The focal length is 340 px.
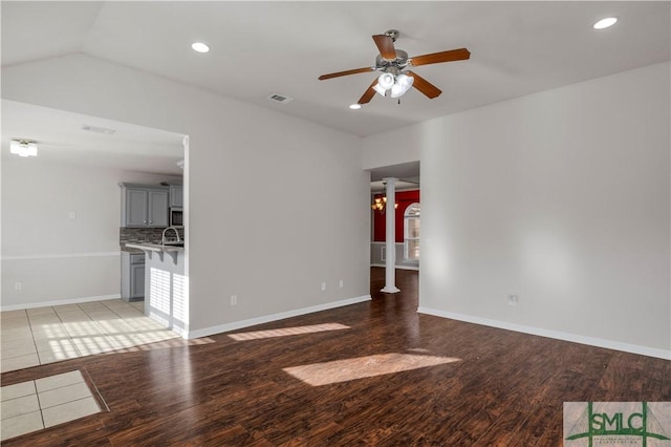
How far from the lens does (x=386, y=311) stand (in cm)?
541

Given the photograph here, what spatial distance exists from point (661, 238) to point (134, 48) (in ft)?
18.0

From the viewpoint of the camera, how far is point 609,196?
12.2 feet

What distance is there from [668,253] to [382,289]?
4723 millimetres

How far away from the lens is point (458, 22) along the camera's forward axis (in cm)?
273

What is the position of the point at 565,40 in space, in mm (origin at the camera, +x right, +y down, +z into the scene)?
(2036, -1618, 3002)

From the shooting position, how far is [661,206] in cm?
344

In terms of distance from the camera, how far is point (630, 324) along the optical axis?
3.60 metres

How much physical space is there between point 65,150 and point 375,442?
576 cm

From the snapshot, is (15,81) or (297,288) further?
(297,288)

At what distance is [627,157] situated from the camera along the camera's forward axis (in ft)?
11.9

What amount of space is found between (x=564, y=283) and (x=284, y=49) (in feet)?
13.3

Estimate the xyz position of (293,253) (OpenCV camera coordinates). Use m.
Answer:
(-0.64, 0.45, 5.12)

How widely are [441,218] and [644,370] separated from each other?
2.75 metres

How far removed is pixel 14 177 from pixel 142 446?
234 inches

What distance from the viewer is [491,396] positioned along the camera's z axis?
266 centimetres

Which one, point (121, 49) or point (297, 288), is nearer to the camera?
point (121, 49)

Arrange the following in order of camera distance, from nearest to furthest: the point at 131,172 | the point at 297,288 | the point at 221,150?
1. the point at 221,150
2. the point at 297,288
3. the point at 131,172

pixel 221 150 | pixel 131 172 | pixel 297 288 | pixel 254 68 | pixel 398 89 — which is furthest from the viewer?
pixel 131 172

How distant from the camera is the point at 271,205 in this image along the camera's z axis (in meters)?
4.84

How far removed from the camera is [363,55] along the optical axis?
10.7 feet

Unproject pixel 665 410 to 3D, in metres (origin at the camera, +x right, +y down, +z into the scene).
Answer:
(2.38, 1.35, 2.45)
